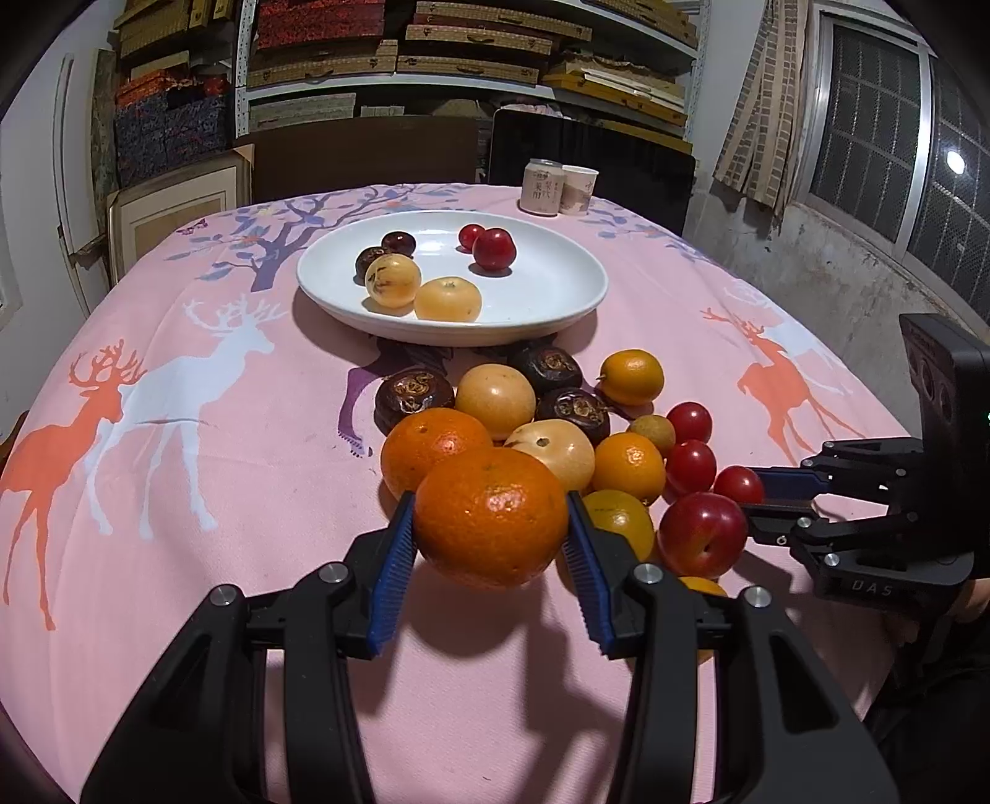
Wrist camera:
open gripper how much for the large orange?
4.3 cm.
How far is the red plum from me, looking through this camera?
13.0 cm.
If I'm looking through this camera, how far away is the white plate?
30.9 cm.
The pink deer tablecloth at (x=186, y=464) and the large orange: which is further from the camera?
The pink deer tablecloth.
